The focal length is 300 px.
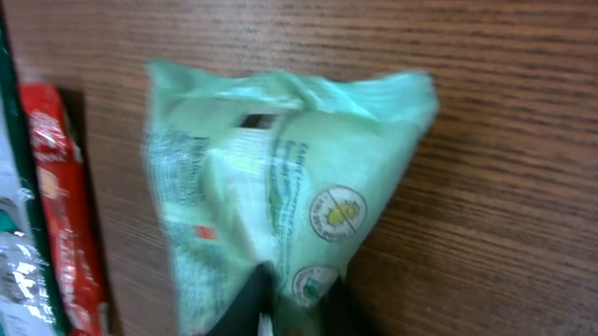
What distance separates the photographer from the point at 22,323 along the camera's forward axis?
0.20 m

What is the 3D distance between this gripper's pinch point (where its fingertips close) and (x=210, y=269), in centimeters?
3.2

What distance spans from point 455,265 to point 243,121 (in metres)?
0.08

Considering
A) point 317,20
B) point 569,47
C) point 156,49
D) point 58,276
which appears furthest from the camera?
point 58,276

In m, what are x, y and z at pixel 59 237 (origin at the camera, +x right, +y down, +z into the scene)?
(-0.128, 0.038, 0.162)

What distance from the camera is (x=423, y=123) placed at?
8.6 cm

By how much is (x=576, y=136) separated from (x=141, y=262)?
0.588 feet

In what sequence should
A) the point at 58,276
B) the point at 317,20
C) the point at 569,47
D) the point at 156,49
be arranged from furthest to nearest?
1. the point at 58,276
2. the point at 156,49
3. the point at 317,20
4. the point at 569,47

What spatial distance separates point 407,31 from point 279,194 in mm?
58

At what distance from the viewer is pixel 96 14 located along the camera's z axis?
13.1cm

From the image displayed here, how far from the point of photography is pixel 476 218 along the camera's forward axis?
0.09m

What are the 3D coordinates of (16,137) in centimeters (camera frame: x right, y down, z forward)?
(-15.5, -1.7, 16.6)

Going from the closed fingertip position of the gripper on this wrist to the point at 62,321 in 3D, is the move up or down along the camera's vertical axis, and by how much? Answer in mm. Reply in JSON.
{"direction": "down", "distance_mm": 62}

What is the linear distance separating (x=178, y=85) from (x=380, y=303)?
4.27 inches

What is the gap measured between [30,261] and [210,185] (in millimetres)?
167

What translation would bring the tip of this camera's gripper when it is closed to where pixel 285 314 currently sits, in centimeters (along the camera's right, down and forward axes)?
(-0.3, 0.6, -1.1)

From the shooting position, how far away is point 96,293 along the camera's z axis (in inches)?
6.63

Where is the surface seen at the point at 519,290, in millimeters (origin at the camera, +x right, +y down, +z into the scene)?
(65, 36, 87)

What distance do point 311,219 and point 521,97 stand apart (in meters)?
0.06

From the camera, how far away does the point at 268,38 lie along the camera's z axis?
10.2cm

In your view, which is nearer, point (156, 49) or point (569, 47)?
point (569, 47)

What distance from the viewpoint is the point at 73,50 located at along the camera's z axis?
14.3 cm

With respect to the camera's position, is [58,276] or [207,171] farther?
[58,276]

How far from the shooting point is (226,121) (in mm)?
95

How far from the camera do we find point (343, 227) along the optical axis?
0.259 feet

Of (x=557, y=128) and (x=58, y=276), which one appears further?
(x=58, y=276)

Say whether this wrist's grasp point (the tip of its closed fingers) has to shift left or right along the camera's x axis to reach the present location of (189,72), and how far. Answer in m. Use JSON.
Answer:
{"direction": "left", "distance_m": 0.041}
